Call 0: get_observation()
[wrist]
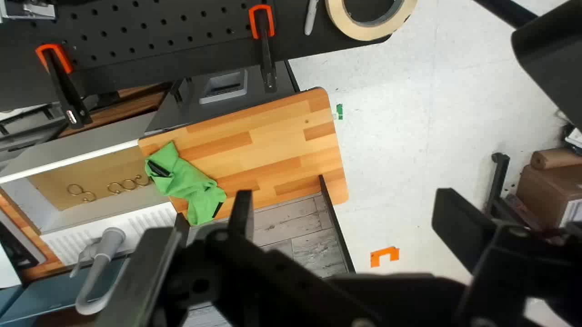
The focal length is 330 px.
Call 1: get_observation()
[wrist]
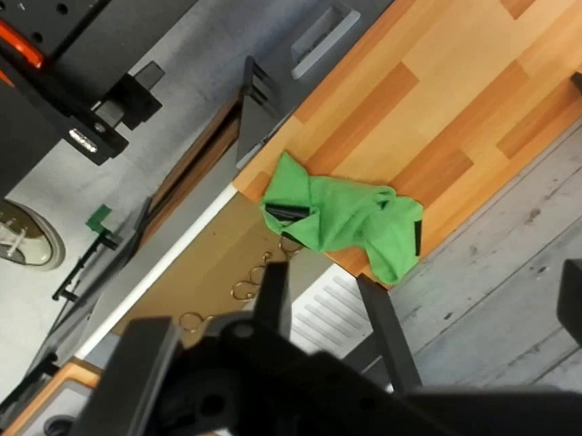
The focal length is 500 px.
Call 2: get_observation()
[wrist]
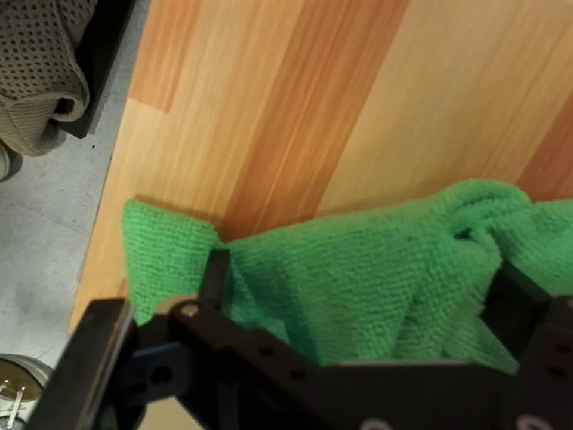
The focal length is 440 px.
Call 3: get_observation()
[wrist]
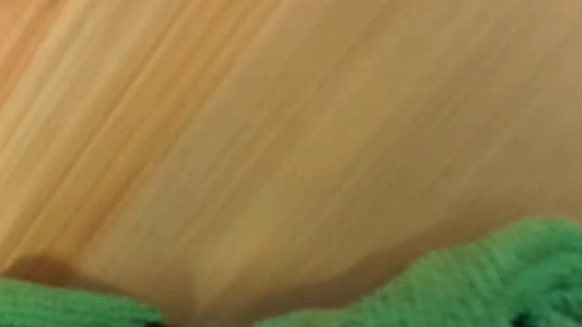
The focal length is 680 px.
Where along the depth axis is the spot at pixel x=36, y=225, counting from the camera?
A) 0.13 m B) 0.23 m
A

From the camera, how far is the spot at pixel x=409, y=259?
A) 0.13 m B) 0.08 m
A

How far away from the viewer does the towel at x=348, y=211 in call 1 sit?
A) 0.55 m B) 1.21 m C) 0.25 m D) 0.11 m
A

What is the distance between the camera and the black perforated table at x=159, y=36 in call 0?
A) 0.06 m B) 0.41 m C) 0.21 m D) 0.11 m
B

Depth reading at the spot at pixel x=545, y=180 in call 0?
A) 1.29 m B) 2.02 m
A

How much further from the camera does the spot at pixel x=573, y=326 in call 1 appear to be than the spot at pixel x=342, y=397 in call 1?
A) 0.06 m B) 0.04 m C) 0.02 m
A

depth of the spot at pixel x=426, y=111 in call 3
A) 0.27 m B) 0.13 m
B

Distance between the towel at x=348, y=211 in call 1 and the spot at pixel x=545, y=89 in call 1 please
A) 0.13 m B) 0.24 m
B

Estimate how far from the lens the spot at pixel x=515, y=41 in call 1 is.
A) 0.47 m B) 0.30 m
A

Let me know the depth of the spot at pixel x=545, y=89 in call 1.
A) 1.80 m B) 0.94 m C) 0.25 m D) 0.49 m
D

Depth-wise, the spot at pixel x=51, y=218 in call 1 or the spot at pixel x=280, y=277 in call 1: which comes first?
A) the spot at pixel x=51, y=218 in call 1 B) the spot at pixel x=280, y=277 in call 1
B

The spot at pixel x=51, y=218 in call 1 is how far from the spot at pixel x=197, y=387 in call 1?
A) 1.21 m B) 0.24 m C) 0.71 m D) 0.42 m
A

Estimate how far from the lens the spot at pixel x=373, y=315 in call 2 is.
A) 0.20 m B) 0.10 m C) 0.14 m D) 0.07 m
C

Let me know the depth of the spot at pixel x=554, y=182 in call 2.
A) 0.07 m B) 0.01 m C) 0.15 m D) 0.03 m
C

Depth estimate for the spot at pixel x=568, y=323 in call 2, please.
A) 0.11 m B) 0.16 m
A

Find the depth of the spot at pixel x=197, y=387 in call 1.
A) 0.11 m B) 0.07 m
A

